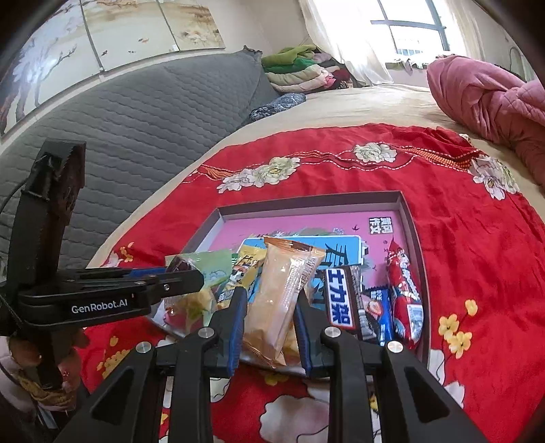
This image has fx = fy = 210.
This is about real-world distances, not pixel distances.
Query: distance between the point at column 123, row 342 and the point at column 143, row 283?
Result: 21.3 centimeters.
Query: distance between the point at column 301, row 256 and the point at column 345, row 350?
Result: 5.8 centimeters.
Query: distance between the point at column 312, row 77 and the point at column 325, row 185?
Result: 160.0 centimeters.
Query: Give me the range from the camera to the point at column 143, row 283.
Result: 10.0 centimeters.
